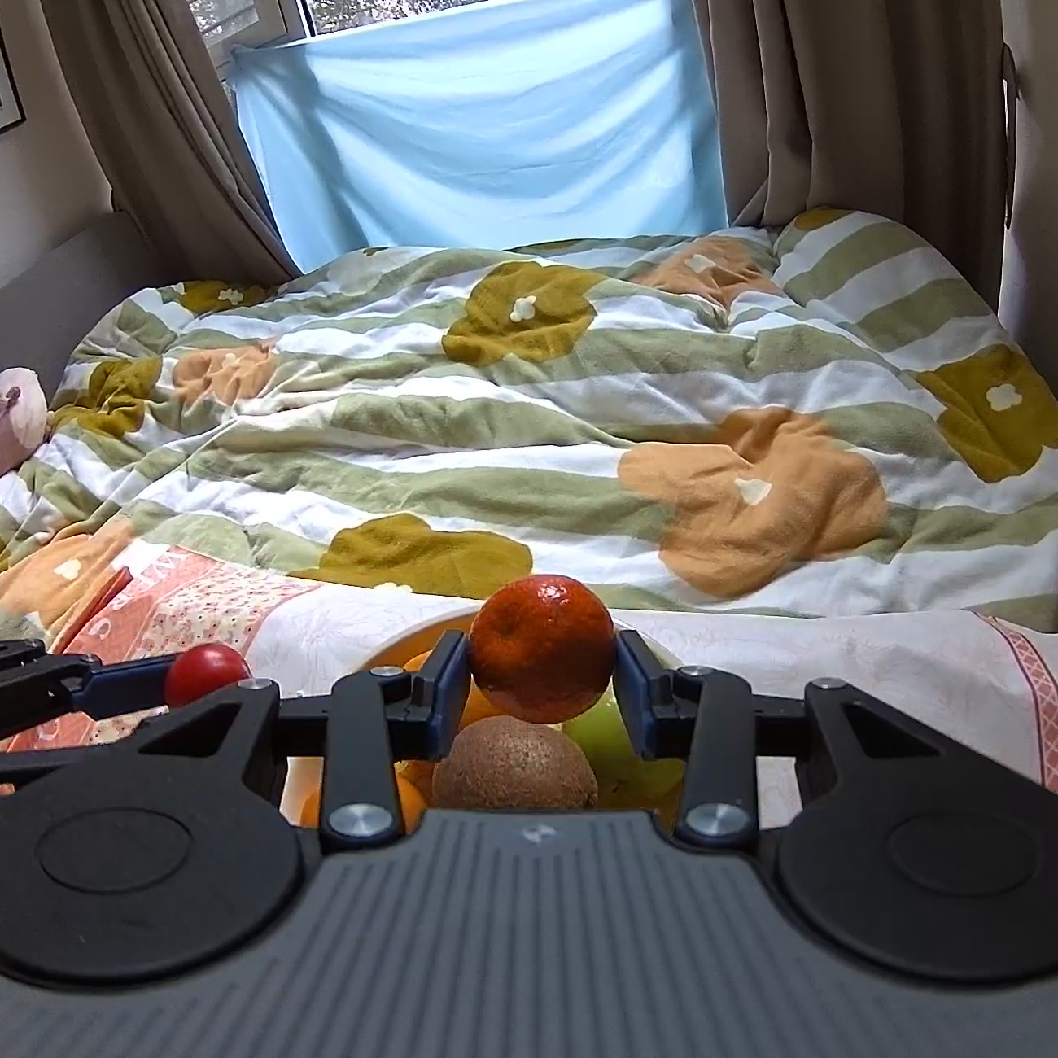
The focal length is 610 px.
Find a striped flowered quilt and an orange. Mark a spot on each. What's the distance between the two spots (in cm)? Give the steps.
Striped flowered quilt: pixel (741, 420), depth ≈ 67.8 cm
Orange: pixel (543, 648), depth ≈ 12.9 cm
Offset in the image plane ≈ 27.1 cm
Depth offset = 67.8 − 12.9 = 54.9 cm
Distance = √(offset in the image plane² + depth offset²) = √(27.1² + 54.9²) = 61.2 cm
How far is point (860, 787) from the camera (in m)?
0.057
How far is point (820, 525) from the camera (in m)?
0.556
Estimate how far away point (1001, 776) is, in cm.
5.3
